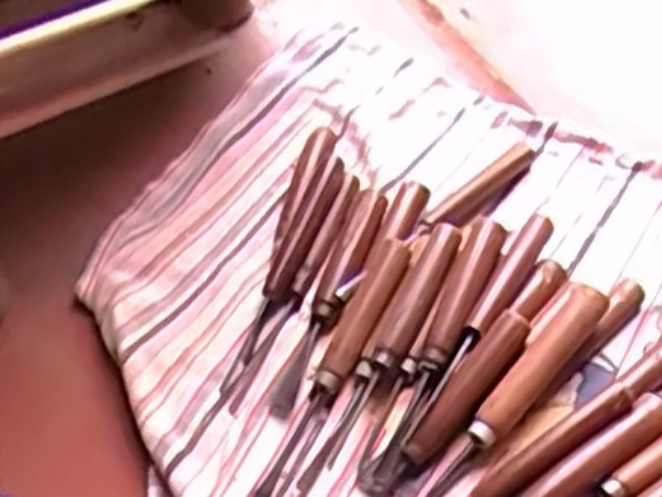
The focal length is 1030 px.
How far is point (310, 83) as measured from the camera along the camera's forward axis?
856 mm

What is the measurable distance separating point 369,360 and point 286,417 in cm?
6.2

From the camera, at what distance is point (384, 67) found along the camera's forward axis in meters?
0.844

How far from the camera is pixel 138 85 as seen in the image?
2.894 ft

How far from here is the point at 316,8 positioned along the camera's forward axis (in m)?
0.910

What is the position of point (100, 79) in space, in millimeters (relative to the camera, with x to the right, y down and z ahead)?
(-194, -142, 898)

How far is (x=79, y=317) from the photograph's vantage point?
69.5 cm

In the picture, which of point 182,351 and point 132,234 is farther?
point 132,234

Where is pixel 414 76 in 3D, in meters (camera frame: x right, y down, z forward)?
(0.068, -0.138, 0.843)

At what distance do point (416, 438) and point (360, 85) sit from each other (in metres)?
0.349

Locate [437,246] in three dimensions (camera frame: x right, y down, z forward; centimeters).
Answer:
(7.0, -0.1, 67.2)

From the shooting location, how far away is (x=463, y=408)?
1.980 feet

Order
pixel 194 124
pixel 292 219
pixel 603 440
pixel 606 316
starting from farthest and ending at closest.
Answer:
1. pixel 194 124
2. pixel 292 219
3. pixel 606 316
4. pixel 603 440

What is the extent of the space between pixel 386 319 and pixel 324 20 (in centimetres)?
34.6

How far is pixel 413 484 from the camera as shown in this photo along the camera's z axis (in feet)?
1.921

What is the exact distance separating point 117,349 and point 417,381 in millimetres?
191

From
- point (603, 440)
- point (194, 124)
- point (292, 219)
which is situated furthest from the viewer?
point (194, 124)

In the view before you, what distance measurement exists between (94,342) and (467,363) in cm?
24.5

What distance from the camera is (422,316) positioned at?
0.642 m

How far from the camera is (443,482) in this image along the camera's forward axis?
58.2 centimetres

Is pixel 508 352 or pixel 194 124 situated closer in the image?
pixel 508 352

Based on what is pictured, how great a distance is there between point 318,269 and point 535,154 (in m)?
0.204

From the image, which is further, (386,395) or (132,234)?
(132,234)
